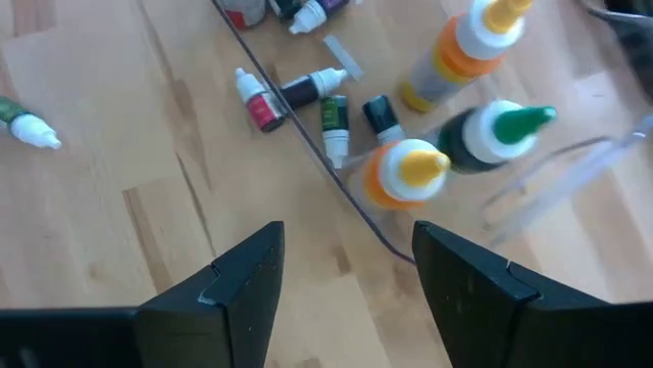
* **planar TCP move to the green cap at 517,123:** right by 7 centimetres / up by 3 centimetres
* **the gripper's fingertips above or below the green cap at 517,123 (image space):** below
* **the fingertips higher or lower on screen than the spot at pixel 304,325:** higher
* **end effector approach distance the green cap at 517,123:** 4 centimetres
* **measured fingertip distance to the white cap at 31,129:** 23 centimetres
